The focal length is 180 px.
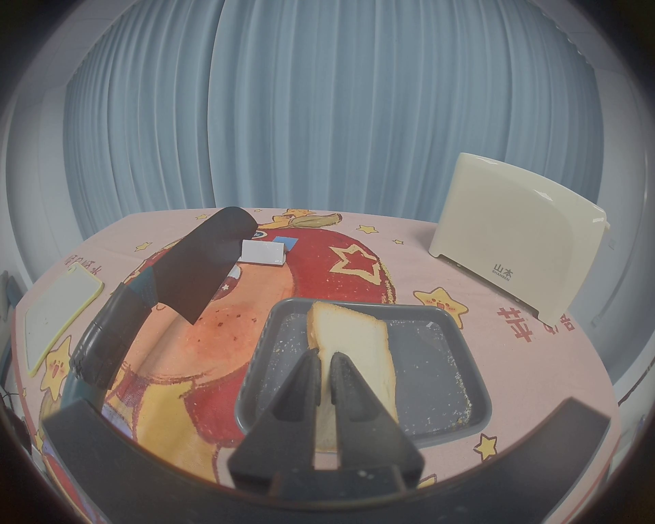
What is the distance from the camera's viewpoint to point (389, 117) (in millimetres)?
643

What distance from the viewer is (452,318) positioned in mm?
133

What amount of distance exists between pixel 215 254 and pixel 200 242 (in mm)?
25

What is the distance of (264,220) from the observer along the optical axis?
1.141 feet

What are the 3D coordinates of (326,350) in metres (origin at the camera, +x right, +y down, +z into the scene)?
(0.000, 0.046, 0.087)

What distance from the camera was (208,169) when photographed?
81.4 centimetres

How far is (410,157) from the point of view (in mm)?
713

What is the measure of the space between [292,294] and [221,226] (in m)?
0.10

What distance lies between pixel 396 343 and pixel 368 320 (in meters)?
0.04

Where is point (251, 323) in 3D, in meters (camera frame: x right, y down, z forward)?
(-0.064, 0.052, 0.140)

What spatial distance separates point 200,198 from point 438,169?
4.339ft

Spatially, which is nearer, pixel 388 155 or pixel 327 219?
pixel 327 219

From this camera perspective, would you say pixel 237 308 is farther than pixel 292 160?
No

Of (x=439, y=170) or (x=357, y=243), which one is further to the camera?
(x=439, y=170)

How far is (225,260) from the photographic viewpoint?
7.03 inches

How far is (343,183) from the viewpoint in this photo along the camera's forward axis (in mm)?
830

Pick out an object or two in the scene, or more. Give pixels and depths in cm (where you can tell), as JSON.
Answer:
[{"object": "toaster", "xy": [519, 232]}, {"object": "tray", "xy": [437, 381], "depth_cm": 9.8}]

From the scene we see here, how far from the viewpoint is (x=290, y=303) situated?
0.15m
